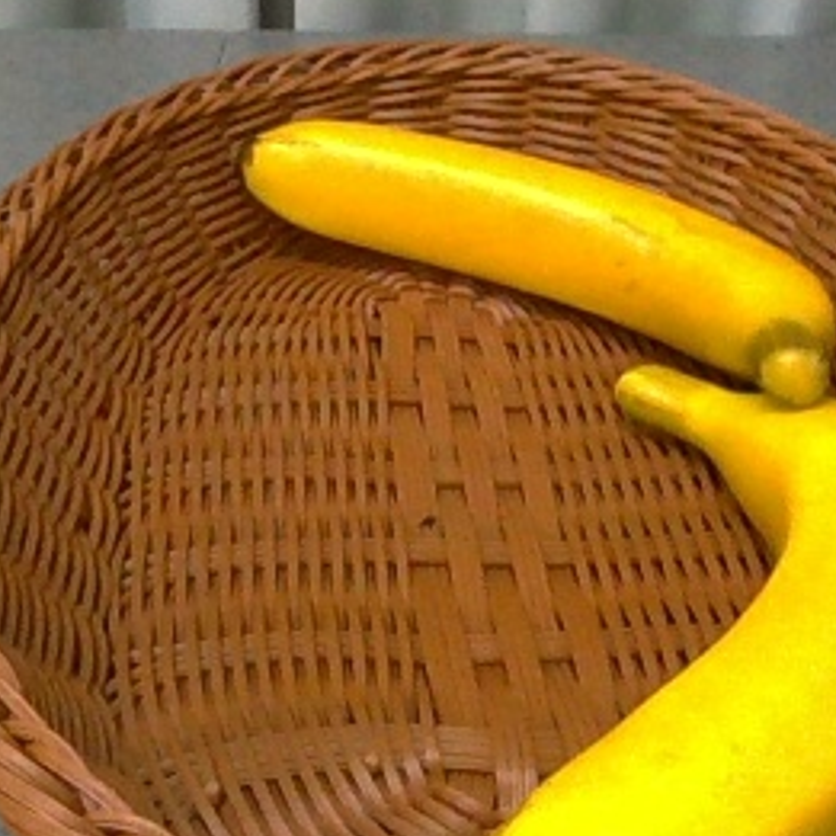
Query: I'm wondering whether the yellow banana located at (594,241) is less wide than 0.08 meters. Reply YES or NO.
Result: YES
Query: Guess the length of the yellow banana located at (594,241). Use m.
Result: Estimated 0.181 meters.
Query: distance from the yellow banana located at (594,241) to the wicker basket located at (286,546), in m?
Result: 0.132 meters or so.
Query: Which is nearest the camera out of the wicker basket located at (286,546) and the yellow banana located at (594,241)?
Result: That would be the wicker basket.
